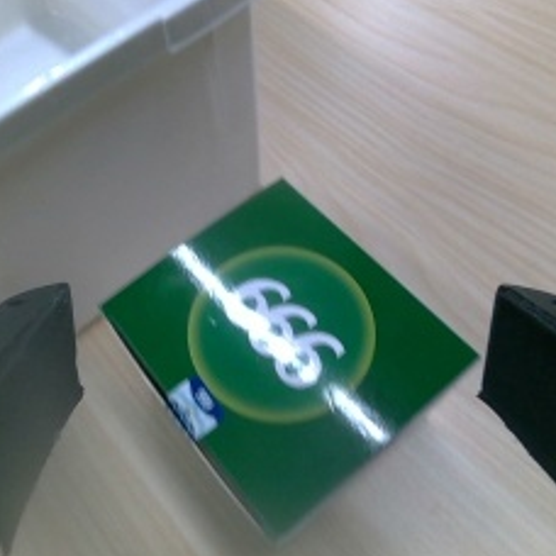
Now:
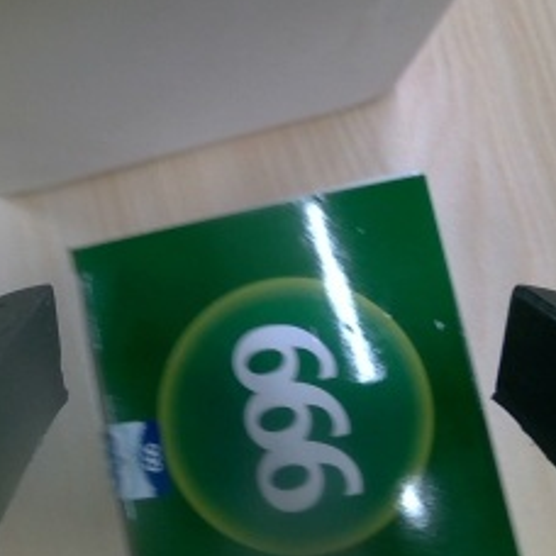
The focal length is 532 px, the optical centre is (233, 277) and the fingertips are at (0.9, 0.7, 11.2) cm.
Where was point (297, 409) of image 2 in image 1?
[280, 324]
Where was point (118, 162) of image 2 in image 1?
[96, 305]
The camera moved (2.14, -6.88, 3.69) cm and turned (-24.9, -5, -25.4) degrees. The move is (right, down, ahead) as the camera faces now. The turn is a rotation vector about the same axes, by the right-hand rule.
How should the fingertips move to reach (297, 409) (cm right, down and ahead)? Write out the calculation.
Same point in image 1: (280, 324)
Lens distortion: small
Corrected for the turn = (280, 324) rotated by (24.9, 5, 25.4) degrees = (357, 120)
Shift in y = 120 - 409 = -289 px
Pixels from centre = 120 - 277 = -157 px
Depth = (focal length * move down - pixels from centre * move ahead) / shift = (532 * (-6.88) - (-157) * 3.69) / (-289) = (-3660.16 - (-579.33)) / (-289) = -3080.83 / (-289) = 10.7 cm
Right of the camera = (x - centre x) * depth / focal length = (297 - 233) * 10.7 / 532 = 1.3 cm
Down from the camera = (y - centre y) * depth / focal length = (409 - 277) * 10.7 / 532 = 2.7 cm
Offset = (right, down, depth) - fingertips = (1.3, 2.7, 10.7) - (0.9, 0.7, 11.2) = (0.4, 2.0, -0.5) cm
If I closed now, would that point be between the fingertips? maybe
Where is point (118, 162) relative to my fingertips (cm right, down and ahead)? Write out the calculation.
Same point in image 1: (96, 305)
Lens distortion: small
Corrected for the turn = (96, 305) rotated by (24.9, 5, 25.4) degrees = (188, 14)
Shift in y = 14 - 162 = -148 px
Pixels from centre = 14 - 277 = -263 px
Depth = (focal length * move down - pixels from centre * move ahead) / shift = (532 * (-6.88) - (-263) * 3.69) / (-148) = (-3660.16 - (-970.47)) / (-148) = -2689.69 / (-148) = 18.2 cm
Right of the camera = (x - centre x) * depth / focal length = (118 - 233) * 18.2 / 532 = -3.9 cm
Down from the camera = (y - centre y) * depth / focal length = (162 - 277) * 18.2 / 532 = -3.9 cm
Offset = (right, down, depth) - fingertips = (-3.9, -3.9, 18.2) - (0.9, 0.7, 11.2) = (-4.8, -4.6, 7.0) cm
If I closed now, would that point be between the fingertips? no
